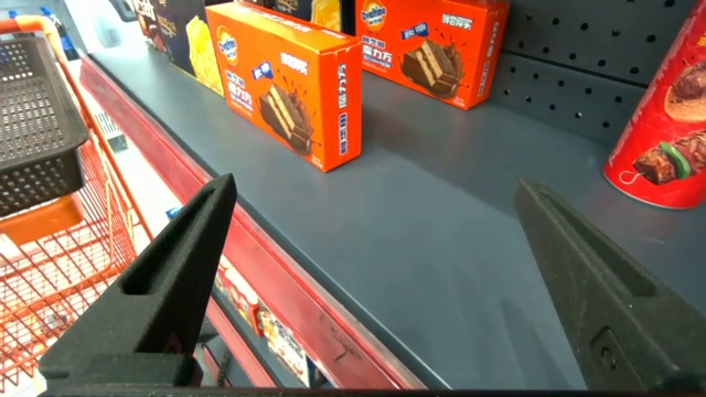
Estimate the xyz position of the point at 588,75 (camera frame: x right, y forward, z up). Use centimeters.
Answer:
(24.0, 36.5, 12.5)

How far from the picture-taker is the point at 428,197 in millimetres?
301

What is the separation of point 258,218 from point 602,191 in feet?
0.982

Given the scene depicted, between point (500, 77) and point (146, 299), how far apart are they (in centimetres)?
44.4

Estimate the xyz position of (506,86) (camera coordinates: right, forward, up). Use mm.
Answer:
(182, 423, 132)

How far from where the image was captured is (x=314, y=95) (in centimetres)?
29.4

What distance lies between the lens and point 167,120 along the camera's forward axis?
410mm

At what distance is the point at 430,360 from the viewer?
207 millimetres

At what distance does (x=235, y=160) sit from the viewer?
13.54 inches

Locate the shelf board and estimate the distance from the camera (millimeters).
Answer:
(441, 254), 260 millimeters

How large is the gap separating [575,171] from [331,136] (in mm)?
230

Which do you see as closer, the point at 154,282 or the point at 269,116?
the point at 154,282

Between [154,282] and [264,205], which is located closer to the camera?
[154,282]

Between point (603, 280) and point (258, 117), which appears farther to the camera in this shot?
point (258, 117)

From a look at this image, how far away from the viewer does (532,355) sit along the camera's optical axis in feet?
0.678

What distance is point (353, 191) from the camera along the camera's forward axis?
30.6 cm

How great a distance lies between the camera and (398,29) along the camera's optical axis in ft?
1.467

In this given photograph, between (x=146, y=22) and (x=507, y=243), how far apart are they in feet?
1.985
